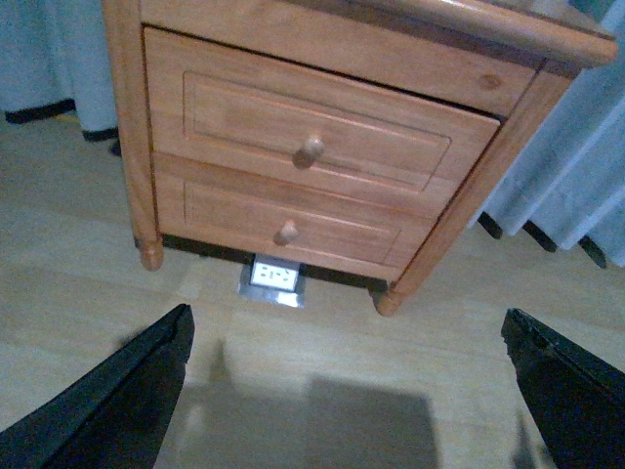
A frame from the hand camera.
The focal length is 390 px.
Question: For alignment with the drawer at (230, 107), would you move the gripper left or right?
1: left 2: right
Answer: 1

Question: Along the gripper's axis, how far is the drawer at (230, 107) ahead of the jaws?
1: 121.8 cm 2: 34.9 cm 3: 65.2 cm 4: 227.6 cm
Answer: 2

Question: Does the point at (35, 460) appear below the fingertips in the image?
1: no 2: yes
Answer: 2

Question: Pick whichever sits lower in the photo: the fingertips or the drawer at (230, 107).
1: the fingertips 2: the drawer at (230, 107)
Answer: 1

